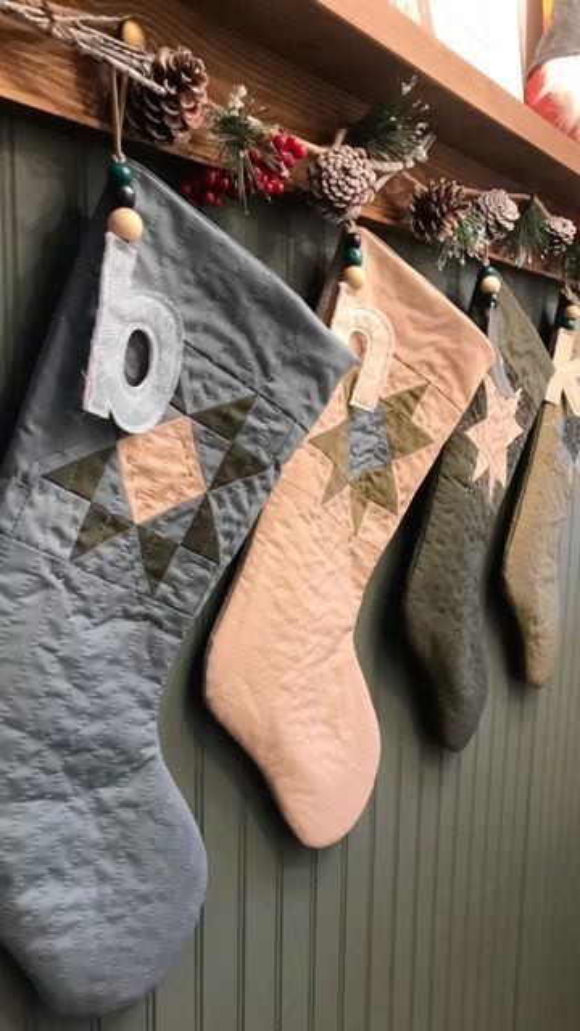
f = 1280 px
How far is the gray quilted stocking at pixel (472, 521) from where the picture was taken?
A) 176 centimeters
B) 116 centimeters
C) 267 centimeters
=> B
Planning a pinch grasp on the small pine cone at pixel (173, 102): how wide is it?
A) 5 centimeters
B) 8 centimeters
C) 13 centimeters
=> A
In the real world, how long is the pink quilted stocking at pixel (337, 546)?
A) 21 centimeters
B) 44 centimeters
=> B
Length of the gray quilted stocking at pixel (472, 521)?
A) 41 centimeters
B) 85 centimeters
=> A
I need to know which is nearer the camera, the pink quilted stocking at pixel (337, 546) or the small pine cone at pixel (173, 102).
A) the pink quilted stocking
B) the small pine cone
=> B
